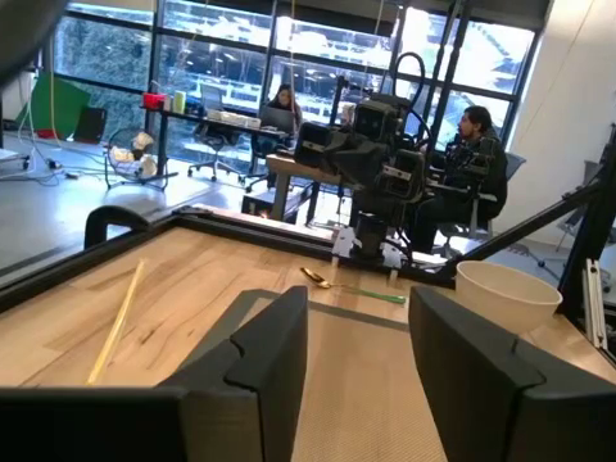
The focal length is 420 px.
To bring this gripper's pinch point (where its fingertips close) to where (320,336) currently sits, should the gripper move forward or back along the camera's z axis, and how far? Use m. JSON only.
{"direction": "forward", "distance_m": 0.403}

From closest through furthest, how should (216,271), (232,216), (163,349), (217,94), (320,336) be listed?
(163,349) → (320,336) → (216,271) → (232,216) → (217,94)

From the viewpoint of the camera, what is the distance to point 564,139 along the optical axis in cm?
365.6

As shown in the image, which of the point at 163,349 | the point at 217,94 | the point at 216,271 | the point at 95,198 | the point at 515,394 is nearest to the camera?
the point at 515,394

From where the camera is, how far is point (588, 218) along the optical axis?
0.687 metres

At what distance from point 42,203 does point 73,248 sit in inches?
42.69

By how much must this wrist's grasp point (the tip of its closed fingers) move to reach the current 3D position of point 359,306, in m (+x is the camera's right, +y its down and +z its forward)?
(0.064, 0.092, 0.511)

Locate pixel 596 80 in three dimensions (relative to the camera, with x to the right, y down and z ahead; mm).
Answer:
(2544, -1332, 3551)

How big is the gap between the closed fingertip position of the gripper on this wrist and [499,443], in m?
0.051

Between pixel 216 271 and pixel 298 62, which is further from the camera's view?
pixel 298 62

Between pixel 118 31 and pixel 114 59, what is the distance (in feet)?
0.964

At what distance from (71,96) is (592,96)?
206.07 inches

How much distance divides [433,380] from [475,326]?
1.8 cm

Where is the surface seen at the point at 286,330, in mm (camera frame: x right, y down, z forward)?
(-4, 19, 78)

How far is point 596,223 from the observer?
68.1cm

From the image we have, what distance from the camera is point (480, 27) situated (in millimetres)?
3743

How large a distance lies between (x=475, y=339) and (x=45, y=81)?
18.549 feet

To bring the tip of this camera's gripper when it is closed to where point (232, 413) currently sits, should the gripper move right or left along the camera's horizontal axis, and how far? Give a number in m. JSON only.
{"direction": "left", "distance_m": 0.023}

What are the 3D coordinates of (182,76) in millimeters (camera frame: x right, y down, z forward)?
(-1333, -1651, 4494)

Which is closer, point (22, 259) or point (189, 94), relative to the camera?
point (22, 259)

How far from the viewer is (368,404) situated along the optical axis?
403 millimetres

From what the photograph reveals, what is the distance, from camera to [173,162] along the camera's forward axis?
14.961ft

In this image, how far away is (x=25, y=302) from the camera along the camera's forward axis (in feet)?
1.544

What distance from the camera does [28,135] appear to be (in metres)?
4.725

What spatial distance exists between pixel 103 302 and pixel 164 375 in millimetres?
161

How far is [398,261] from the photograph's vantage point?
75.9cm

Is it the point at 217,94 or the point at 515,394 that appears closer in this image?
the point at 515,394
